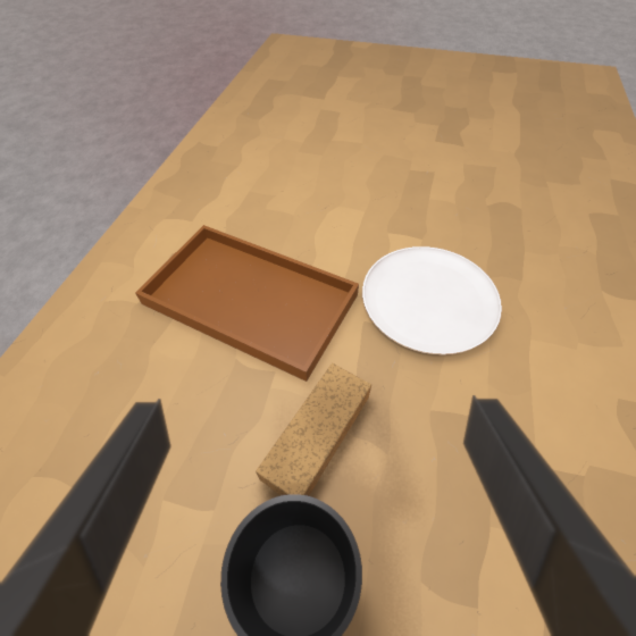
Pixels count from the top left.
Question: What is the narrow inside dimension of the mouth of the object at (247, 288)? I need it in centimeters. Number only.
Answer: 12.2

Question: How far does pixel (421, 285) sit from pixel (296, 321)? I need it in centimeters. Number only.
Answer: 16.3

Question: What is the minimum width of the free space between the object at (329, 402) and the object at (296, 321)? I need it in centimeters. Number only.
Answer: 1.9

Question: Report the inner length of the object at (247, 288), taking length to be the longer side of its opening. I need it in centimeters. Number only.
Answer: 21.8

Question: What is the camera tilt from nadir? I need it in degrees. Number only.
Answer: 36

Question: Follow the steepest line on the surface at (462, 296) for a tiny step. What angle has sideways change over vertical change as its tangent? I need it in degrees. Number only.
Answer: 90

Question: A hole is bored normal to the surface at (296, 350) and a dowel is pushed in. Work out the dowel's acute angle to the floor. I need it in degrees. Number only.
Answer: 90

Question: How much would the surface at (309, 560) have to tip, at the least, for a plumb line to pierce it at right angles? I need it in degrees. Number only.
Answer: 0

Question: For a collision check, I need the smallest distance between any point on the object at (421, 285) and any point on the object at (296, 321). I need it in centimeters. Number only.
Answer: 0.5

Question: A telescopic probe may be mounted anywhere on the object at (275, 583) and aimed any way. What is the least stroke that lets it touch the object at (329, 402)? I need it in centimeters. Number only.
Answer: 0.7

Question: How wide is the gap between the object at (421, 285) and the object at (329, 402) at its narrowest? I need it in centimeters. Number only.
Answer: 6.8

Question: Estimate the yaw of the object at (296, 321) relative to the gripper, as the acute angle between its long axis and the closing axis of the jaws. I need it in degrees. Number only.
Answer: 28

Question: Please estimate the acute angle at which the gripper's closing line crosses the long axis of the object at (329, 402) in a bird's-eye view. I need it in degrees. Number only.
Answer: 57

